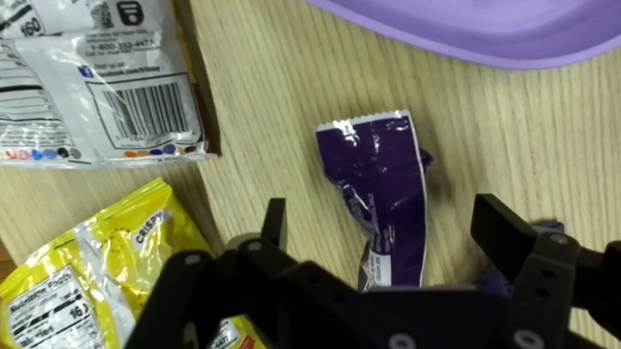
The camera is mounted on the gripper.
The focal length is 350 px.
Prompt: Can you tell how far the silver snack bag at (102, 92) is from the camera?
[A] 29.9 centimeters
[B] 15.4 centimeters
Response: [B] 15.4 centimeters

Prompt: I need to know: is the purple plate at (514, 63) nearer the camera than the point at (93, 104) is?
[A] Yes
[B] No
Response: [A] Yes

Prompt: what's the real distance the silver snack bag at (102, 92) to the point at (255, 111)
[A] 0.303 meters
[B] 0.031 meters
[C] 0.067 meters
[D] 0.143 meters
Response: [C] 0.067 meters

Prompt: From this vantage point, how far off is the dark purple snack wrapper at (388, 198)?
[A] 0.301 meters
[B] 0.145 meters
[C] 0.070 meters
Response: [B] 0.145 meters

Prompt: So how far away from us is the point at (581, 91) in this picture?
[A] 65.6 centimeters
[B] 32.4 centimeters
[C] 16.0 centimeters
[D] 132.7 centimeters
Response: [C] 16.0 centimeters

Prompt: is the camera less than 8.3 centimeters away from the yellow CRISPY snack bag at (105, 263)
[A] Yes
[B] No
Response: [B] No

